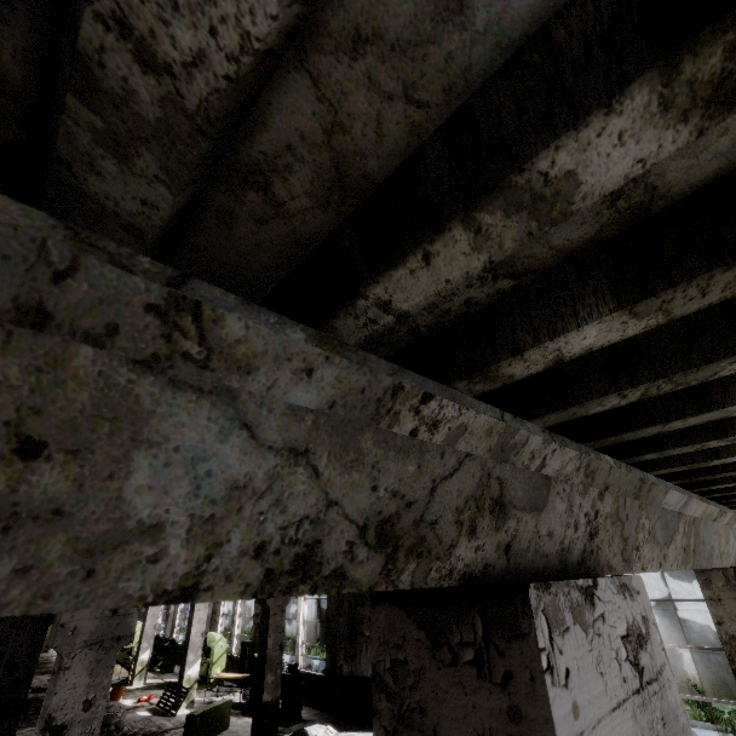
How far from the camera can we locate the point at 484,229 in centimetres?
69

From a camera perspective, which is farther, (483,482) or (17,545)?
(483,482)

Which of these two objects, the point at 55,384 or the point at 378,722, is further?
the point at 378,722

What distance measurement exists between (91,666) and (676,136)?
22.2 ft

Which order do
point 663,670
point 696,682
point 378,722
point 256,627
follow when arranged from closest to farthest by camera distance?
1. point 378,722
2. point 663,670
3. point 696,682
4. point 256,627

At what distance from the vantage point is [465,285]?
1072 millimetres

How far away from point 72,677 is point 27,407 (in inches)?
243

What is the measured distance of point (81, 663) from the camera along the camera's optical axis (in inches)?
182

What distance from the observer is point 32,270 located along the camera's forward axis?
44 cm

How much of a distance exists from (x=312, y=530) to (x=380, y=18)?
2.66ft

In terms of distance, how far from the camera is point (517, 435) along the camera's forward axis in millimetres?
1042

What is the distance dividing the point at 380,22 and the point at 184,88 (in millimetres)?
300

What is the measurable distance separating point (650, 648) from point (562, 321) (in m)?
1.09

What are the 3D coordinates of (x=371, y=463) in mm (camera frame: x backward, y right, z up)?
(-772, 7, -190)

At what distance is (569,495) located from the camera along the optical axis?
51.8 inches

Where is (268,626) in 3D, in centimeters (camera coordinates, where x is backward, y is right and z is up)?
(-1181, -300, -782)

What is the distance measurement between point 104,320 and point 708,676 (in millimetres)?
21154

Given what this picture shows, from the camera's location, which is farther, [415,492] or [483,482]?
[483,482]

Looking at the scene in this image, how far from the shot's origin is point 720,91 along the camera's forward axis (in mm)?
495

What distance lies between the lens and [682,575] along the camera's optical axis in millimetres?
14864

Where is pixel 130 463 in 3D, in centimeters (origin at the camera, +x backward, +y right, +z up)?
(-52, -31, -13)

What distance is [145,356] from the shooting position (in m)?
0.53

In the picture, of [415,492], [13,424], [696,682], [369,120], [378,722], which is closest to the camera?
[13,424]
